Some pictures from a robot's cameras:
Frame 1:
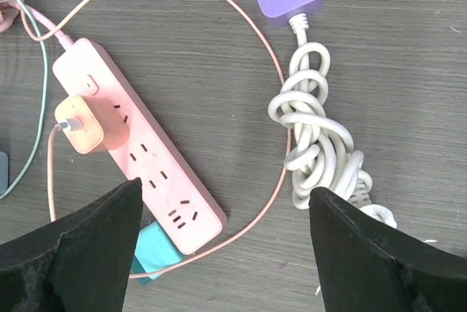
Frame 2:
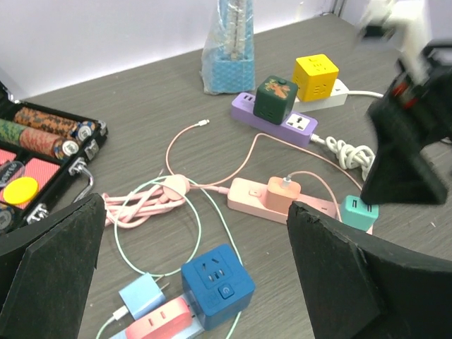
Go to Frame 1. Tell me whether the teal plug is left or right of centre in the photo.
left

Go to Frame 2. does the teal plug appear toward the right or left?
right

